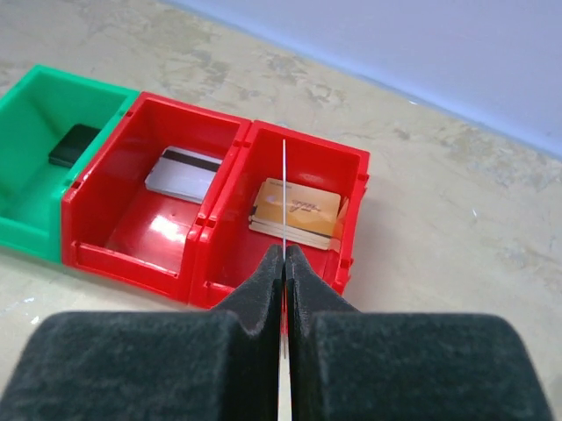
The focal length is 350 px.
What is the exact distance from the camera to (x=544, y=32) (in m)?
0.381

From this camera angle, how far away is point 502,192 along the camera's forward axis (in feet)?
1.378

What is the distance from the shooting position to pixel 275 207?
372 mm

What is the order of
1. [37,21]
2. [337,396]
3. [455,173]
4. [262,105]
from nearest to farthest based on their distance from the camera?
[337,396] < [455,173] < [262,105] < [37,21]

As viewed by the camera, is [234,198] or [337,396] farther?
[234,198]

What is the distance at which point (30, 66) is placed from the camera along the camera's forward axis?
0.474 meters

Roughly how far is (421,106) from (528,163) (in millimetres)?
158

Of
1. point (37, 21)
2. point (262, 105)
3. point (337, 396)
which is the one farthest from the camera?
point (37, 21)

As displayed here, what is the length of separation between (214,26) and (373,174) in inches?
14.22

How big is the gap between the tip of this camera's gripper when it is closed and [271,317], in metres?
0.074

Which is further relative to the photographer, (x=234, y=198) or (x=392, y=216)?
(x=392, y=216)

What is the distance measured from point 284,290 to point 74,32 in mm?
611

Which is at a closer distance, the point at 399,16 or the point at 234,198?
the point at 234,198

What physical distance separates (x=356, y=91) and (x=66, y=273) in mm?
423

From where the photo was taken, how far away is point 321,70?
1.676 ft

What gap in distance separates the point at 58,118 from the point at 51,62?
16.0cm

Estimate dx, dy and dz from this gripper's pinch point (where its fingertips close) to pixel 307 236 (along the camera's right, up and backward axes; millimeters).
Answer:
(23, -6, -209)

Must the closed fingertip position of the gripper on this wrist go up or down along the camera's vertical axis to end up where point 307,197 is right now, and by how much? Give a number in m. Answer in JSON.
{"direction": "up", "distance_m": 0.035}

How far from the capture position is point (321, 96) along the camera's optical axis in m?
0.483

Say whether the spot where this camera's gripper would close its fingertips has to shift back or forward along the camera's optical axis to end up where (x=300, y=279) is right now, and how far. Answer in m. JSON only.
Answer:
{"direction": "back", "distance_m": 0.047}

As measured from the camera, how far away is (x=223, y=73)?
494 millimetres

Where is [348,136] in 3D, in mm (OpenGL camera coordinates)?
(80, 103, -449)

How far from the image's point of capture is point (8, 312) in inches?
12.22

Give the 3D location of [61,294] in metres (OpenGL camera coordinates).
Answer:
(-0.213, -0.075, -0.322)

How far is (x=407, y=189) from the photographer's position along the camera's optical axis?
0.412 m

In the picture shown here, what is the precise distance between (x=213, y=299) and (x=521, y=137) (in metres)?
0.461

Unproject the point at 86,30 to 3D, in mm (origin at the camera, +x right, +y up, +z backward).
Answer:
(-308, 284, -522)
